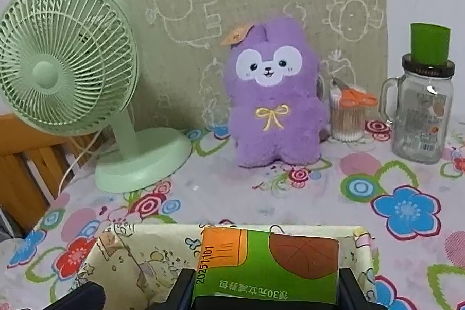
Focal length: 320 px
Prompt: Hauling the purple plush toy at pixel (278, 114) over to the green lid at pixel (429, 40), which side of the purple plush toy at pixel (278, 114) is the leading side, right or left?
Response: right

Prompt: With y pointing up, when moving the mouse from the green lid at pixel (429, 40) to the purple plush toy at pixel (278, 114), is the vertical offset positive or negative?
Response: negative

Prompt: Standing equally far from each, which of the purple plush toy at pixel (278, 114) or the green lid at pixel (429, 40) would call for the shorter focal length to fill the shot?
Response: the purple plush toy

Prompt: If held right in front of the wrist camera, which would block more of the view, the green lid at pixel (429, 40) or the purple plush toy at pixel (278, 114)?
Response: the purple plush toy

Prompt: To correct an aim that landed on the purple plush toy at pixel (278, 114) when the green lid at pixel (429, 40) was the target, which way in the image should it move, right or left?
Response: right

